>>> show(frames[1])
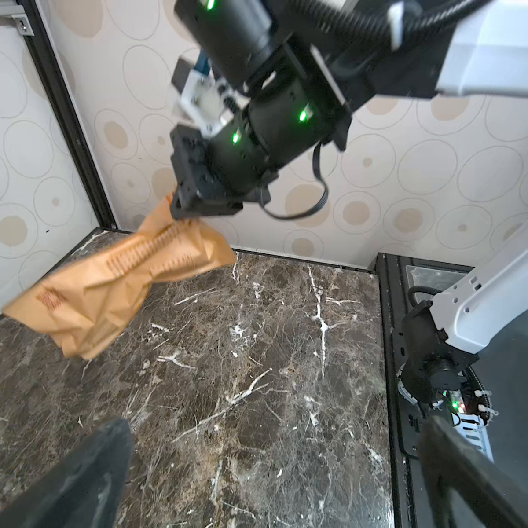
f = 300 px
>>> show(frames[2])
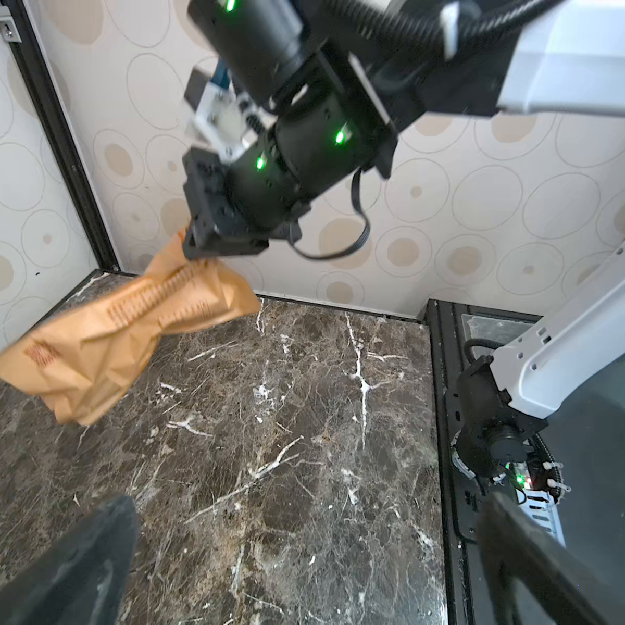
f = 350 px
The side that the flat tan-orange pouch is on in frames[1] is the left.
